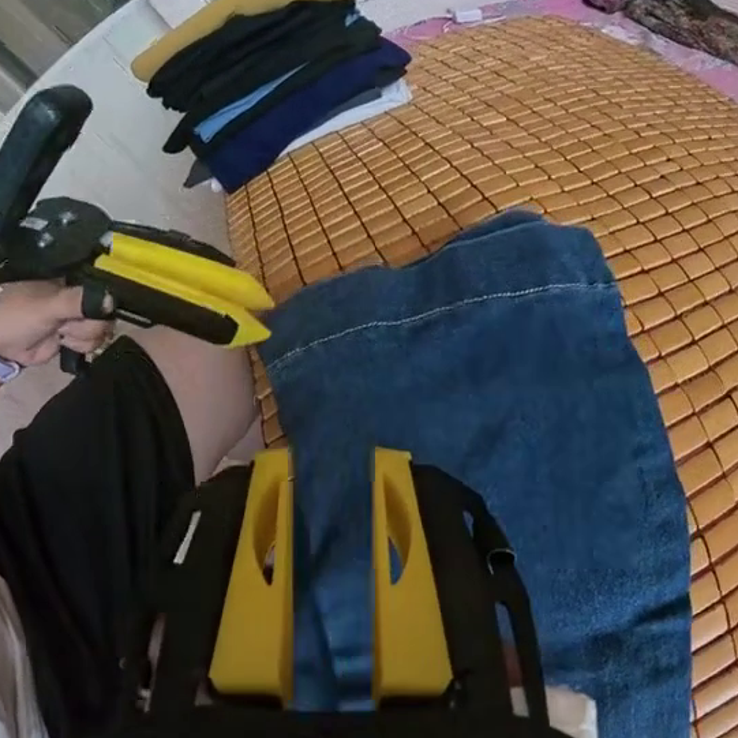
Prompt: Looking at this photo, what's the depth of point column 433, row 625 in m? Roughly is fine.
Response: About 0.06 m

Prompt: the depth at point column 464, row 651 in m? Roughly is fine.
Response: About 0.05 m

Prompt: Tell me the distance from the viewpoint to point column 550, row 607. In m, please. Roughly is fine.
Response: About 0.16 m

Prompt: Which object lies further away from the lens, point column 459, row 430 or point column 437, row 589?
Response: Point column 459, row 430

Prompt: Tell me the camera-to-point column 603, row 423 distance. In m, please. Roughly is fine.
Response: About 0.20 m

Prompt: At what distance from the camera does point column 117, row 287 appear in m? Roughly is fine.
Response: About 0.16 m

